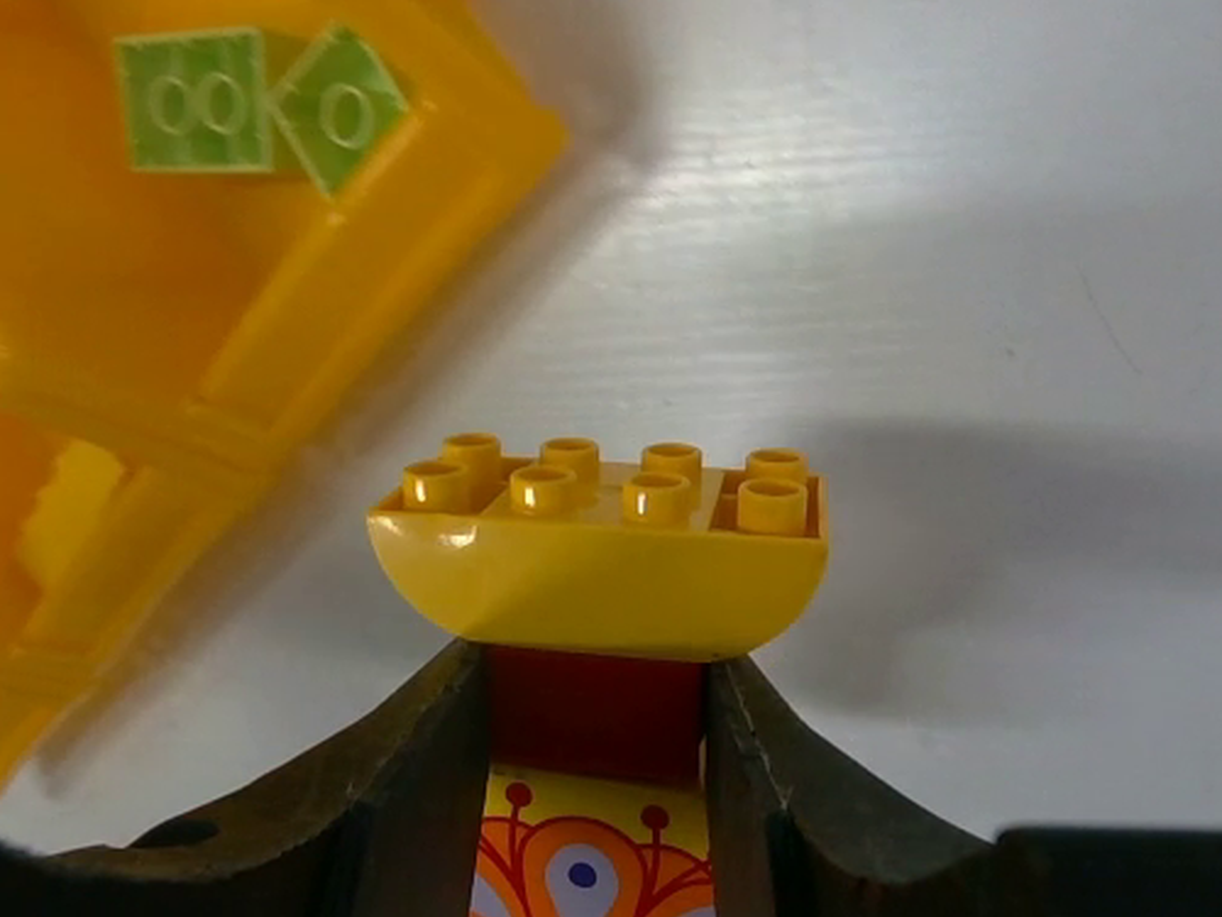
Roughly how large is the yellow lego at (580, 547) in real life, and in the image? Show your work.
Physical size ≈ 6.0 cm
Opposite edges: (371, 539), (826, 557)
Size in pixels = √((826 - 371)² + (557 - 539)²) = 455 px
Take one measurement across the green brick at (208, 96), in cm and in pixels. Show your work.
Physical size ≈ 3.2 cm
Opposite edges: (208, 30), (208, 172)
Size in pixels = 172 - 30 = 142 px
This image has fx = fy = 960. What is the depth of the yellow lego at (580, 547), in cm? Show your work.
Distance = focal length · physical size / size in pixels = 960 · 6.0 / 455 = 12.7 cm
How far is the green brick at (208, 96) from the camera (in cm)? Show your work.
Distance = focal length · physical size / size in pixels = 960 · 3.2 / 142 = 21.6 cm
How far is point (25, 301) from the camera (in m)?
0.208
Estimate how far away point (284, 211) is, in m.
0.251
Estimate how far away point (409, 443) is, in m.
0.261
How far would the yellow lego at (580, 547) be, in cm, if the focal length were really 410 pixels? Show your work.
Distance = focal length · physical size / size in pixels = 410 · 6.0 / 455 = 5.4 cm
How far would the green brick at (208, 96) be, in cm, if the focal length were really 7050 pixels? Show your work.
Distance = focal length · physical size / size in pixels = 7050 · 3.2 / 142 = 158.9 cm
